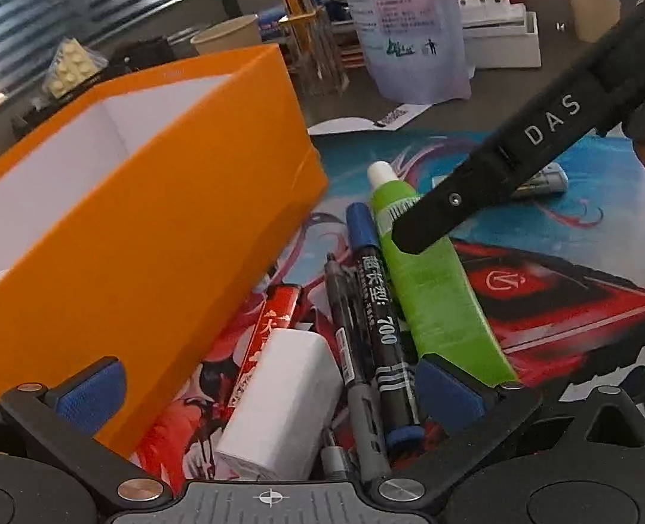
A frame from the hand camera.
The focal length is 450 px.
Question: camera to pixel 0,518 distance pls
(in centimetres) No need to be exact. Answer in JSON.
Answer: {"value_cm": 4}

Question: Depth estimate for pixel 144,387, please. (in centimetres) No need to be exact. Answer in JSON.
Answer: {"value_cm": 18}

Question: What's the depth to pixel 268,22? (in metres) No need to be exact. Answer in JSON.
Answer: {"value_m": 0.51}

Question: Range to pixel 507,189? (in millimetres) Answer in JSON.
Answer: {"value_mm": 146}

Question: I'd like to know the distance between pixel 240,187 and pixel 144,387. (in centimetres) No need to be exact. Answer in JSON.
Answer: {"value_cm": 11}

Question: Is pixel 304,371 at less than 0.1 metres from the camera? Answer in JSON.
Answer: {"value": false}

